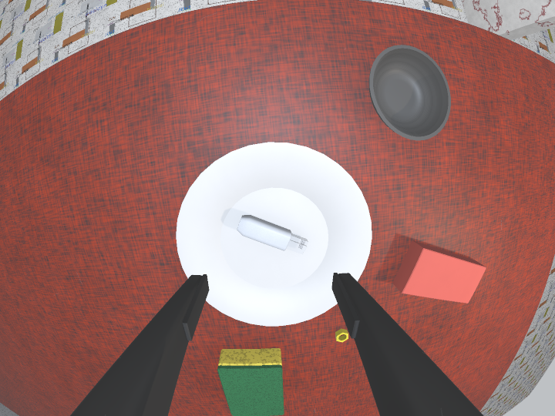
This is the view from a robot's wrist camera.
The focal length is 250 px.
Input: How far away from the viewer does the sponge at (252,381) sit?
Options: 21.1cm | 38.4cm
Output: 21.1cm
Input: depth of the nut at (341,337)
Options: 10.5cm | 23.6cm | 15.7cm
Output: 23.6cm
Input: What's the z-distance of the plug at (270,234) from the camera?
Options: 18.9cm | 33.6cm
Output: 18.9cm
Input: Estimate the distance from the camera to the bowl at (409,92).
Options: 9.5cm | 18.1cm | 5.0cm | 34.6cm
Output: 18.1cm
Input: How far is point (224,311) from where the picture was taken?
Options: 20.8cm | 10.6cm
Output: 20.8cm
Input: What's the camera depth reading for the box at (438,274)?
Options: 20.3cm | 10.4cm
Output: 20.3cm
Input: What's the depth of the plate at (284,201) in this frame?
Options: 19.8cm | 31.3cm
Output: 19.8cm
